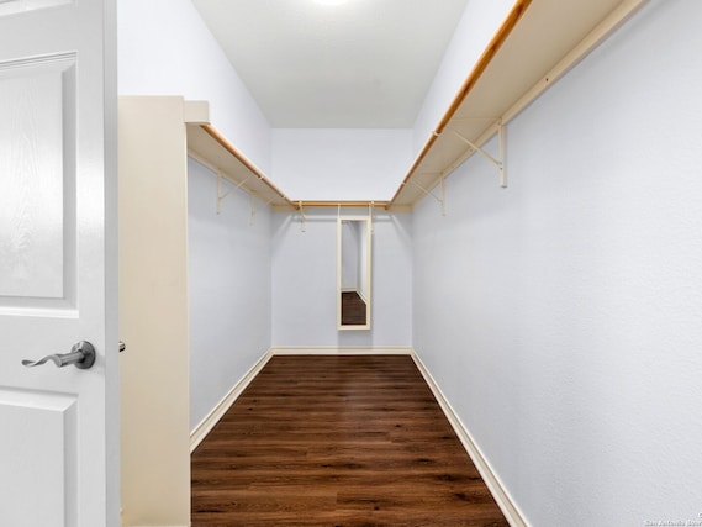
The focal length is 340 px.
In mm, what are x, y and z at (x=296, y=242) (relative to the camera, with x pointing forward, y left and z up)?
(4346, 688, 268)

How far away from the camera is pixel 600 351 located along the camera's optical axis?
101cm

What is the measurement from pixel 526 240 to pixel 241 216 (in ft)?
8.11

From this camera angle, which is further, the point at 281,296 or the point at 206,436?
the point at 281,296

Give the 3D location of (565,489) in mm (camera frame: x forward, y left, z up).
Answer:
(1166, -745, -782)

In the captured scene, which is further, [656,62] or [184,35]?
[184,35]

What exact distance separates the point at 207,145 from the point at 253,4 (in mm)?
1049

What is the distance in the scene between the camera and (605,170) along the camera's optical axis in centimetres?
98

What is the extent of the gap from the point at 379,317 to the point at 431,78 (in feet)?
8.96

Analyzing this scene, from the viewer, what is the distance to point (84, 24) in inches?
34.0

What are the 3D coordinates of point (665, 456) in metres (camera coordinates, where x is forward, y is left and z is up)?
(0.79, -0.74, -0.45)

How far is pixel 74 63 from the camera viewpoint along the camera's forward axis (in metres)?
0.88

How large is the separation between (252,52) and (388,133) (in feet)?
6.69

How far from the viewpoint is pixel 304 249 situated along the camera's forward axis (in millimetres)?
4352

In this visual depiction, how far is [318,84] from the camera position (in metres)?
3.20

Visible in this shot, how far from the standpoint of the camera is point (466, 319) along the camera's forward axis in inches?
86.3

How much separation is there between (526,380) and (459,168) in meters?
1.46

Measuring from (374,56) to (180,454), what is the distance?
294cm

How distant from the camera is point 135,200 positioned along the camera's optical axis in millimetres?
1450

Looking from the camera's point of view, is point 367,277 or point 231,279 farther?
point 367,277

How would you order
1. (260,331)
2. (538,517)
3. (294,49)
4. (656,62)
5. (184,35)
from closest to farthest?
(656,62), (538,517), (184,35), (294,49), (260,331)

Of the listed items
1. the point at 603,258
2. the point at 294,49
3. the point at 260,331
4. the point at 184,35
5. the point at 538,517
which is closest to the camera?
the point at 603,258

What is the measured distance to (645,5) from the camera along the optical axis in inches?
33.1
